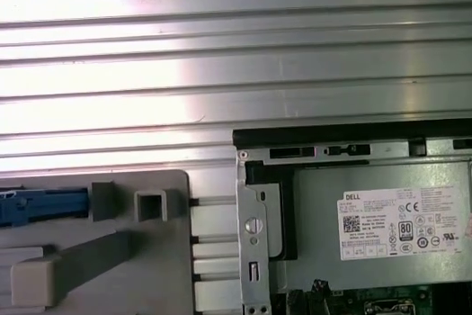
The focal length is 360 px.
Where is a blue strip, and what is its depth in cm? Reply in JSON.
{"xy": [41, 205], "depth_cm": 26.7}
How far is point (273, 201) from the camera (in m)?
0.209
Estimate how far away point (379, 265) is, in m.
0.221
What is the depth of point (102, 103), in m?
0.378
